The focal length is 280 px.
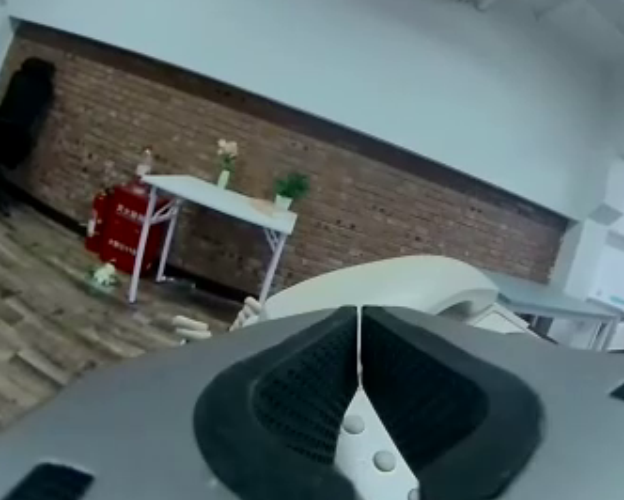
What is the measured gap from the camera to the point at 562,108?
1.68 m

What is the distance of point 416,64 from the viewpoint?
159.8 centimetres

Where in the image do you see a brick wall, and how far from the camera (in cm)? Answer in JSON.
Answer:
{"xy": [374, 183], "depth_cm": 194.9}

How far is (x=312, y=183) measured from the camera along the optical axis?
1939 millimetres

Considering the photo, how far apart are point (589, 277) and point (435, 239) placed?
1729mm

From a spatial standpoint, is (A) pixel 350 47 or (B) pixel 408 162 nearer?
(A) pixel 350 47

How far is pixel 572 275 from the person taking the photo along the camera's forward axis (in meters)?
2.02

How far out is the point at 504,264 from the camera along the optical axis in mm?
2149

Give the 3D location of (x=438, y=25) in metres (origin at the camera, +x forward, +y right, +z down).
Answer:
(1.510, 0.920, -1.627)

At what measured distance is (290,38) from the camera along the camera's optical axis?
1545mm

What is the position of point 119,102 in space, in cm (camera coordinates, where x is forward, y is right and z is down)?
(176.5, -149.3, -99.5)

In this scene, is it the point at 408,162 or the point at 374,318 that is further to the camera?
the point at 408,162

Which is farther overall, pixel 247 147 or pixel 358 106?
pixel 247 147

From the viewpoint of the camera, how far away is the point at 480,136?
5.706 feet

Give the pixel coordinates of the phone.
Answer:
(384,281)

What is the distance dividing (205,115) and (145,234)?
911 millimetres

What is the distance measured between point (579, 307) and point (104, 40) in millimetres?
3961

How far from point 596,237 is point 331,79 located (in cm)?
282.3

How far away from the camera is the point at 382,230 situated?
2.03 meters
